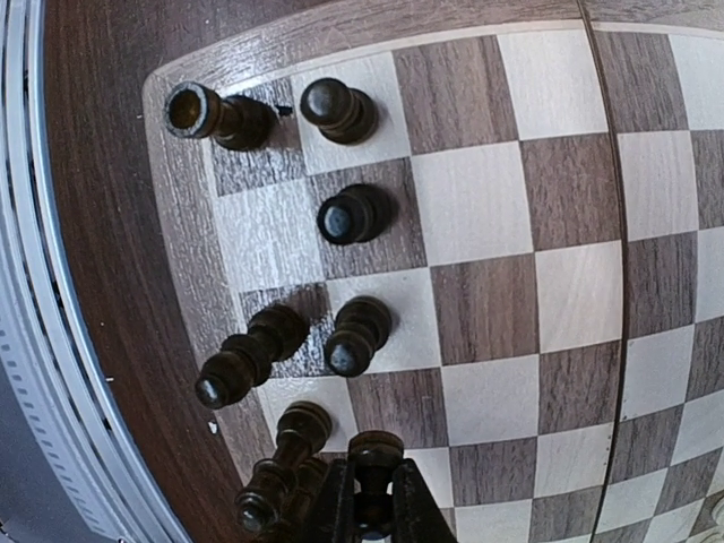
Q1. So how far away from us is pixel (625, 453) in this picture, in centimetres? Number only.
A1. 10.5

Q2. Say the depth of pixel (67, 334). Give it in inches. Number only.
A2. 6.8

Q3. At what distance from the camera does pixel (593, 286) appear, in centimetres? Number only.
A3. 9.7

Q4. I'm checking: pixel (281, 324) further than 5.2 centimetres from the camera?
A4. yes

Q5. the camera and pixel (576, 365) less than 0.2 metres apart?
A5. yes

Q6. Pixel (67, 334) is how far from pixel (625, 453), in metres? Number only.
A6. 0.275

